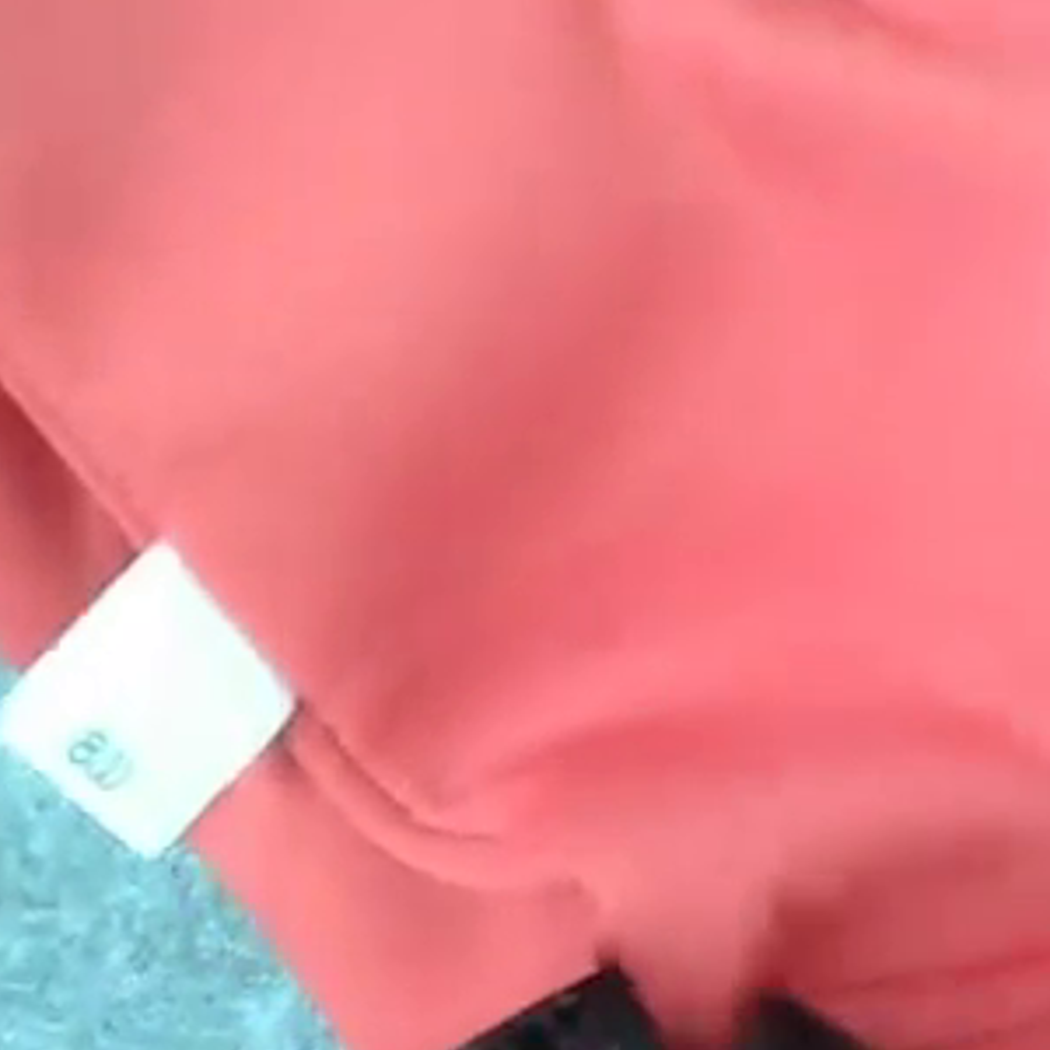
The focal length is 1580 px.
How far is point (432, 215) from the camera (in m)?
0.119
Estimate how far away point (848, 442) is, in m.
0.130
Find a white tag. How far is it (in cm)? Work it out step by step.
Position in the image: (152, 701)
Endpoints: (67, 630), (227, 782)
Apparent size = √((227 - 67)² + (782 - 630)²) = 221 px
True size ≈ 1.8 cm
Distance from the camera = focal length × true size / apparent size = 1580 × 1.8 / 221 = 12.9 cm
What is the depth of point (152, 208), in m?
0.121
